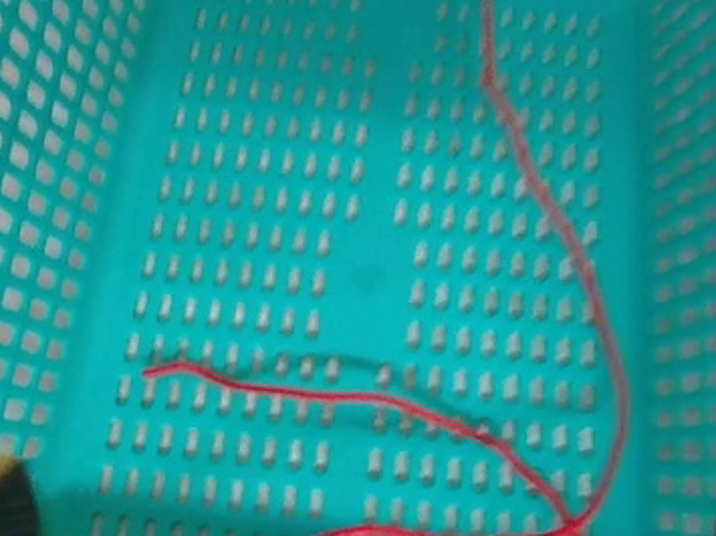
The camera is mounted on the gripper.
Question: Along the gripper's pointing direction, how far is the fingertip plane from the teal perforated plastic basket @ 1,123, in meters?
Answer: About 0.152 m, forward only.

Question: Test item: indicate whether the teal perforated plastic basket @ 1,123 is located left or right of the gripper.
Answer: Left, judging by the image.

